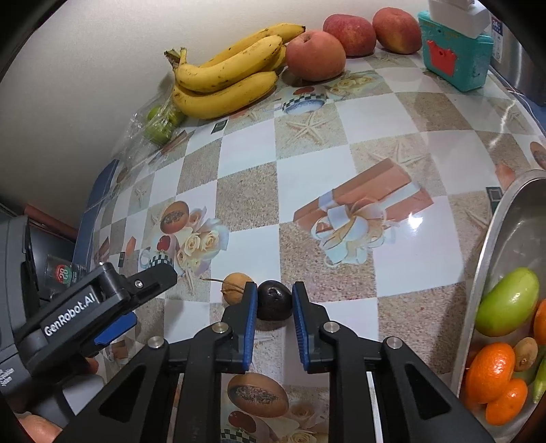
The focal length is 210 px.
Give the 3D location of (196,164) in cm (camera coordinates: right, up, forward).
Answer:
(-9.1, 8.5, 23.2)

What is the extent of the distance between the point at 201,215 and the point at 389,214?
0.559 feet

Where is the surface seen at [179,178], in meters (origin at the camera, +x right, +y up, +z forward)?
(-0.118, 0.072, 0.241)

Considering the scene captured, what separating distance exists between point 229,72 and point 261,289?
0.800 feet

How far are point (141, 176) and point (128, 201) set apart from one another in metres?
0.049

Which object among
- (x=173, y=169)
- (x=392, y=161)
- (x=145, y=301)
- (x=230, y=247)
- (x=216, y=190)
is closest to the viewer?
(x=145, y=301)

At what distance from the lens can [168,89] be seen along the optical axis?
311 millimetres

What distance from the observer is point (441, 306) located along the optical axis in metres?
0.094

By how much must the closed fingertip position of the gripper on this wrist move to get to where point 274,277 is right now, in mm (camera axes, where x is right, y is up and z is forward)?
(1, 5, 22)

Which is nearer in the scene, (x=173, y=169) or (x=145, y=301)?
(x=145, y=301)

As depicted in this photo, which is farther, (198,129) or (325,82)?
(198,129)

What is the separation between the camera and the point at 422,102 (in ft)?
0.436

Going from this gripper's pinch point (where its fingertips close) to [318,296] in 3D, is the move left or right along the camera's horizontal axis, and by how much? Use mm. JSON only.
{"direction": "right", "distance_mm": 30}

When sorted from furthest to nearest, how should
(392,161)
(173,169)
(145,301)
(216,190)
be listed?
(173,169)
(216,190)
(392,161)
(145,301)

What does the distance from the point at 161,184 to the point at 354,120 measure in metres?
0.252

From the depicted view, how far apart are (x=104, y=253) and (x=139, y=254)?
0.152 metres

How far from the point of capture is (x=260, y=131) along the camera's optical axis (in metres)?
0.203

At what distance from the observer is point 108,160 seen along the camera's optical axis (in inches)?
18.80

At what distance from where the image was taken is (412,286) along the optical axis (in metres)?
0.108

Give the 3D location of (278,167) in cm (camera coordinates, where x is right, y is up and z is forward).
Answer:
(0.6, 5.9, 17.8)

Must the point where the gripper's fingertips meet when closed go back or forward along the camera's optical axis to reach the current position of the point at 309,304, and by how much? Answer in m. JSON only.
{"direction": "back", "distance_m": 0.034}

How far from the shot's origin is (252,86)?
0.207 m

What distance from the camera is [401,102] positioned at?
5.64 inches

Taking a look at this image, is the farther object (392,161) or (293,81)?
(293,81)

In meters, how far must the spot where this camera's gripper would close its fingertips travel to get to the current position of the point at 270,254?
0.036

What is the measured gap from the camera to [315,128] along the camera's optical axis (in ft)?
0.573

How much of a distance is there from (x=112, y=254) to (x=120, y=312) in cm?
28.5
